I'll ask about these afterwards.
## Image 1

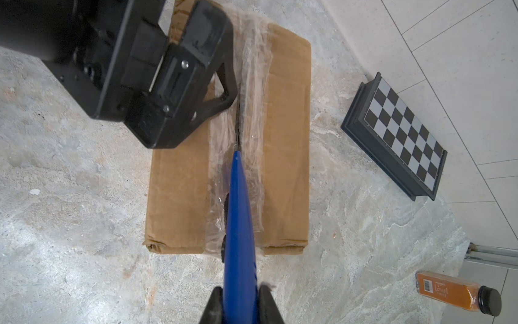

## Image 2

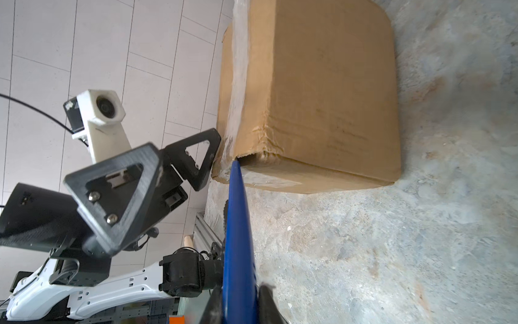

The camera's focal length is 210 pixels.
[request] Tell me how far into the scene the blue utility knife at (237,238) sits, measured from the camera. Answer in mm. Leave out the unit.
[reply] 93
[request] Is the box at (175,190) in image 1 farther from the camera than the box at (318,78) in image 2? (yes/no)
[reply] No
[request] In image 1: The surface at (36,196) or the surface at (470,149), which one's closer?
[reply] surface at (36,196)
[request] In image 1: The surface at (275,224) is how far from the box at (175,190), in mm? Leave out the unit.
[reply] 80
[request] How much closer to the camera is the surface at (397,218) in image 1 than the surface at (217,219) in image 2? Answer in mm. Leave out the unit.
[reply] 114
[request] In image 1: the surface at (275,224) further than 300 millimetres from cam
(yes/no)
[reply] No
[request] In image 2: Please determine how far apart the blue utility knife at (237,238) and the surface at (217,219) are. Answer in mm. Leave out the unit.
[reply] 523
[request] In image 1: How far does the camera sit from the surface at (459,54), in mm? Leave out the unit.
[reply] 426
